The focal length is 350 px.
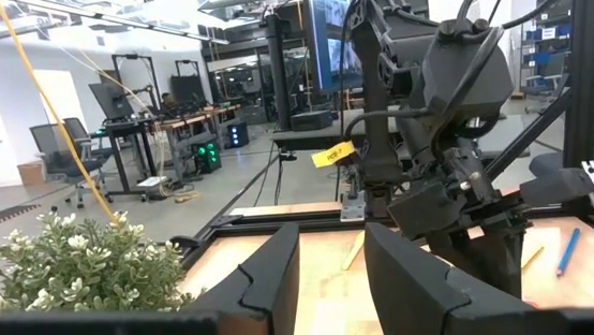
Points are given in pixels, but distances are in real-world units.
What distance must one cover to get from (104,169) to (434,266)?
5627 mm

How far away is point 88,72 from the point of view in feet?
17.228

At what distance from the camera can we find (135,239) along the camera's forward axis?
1.044 ft

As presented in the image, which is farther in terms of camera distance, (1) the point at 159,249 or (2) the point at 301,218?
(2) the point at 301,218

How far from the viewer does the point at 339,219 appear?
0.745 m

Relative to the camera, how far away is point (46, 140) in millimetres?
4440

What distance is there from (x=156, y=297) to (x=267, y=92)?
5.459m

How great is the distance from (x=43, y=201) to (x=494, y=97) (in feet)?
17.760

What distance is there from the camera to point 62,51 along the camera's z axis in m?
5.136

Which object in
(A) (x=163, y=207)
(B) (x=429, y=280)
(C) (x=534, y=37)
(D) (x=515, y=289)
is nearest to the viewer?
(B) (x=429, y=280)

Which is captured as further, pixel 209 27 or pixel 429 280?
pixel 209 27

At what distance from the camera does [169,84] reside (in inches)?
213.03

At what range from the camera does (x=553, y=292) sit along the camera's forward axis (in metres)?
0.443

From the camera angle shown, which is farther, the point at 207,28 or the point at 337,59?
the point at 207,28

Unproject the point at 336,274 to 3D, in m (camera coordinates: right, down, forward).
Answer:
(0.065, 0.176, 0.566)

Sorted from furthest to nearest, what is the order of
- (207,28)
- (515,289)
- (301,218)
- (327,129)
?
(207,28)
(327,129)
(301,218)
(515,289)

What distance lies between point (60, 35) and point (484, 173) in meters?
6.301

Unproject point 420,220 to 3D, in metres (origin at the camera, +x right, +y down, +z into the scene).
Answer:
(0.100, 0.043, 0.277)

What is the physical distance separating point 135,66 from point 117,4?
3.019 feet

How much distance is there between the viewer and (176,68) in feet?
17.951

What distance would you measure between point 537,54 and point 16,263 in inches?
235.77

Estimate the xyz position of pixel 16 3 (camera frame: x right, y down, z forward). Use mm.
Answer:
(-3832, -2231, 4850)

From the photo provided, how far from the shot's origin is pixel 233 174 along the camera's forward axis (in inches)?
187.55
